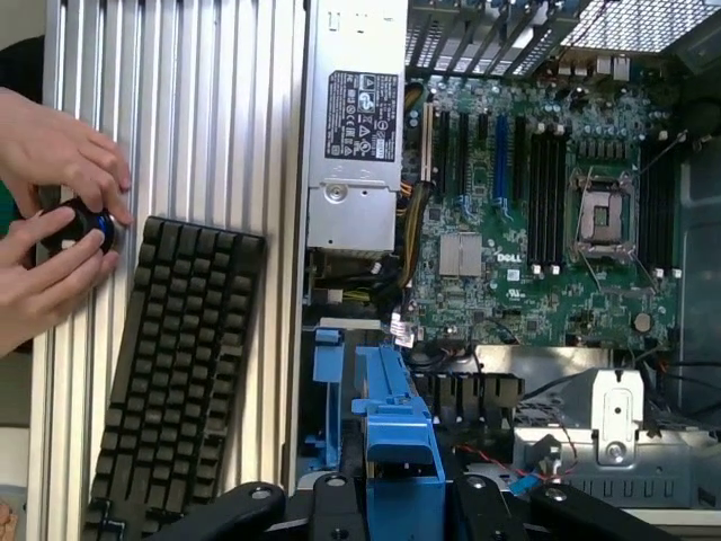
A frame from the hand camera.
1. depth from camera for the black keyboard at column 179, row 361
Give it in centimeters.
44.5 centimeters
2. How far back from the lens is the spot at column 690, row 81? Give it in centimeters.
46.2 centimeters
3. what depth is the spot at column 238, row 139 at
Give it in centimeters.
48.5 centimeters
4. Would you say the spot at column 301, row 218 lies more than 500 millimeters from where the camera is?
no
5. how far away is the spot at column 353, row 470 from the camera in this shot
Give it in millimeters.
109 millimeters
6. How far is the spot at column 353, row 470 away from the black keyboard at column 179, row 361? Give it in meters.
0.383 meters
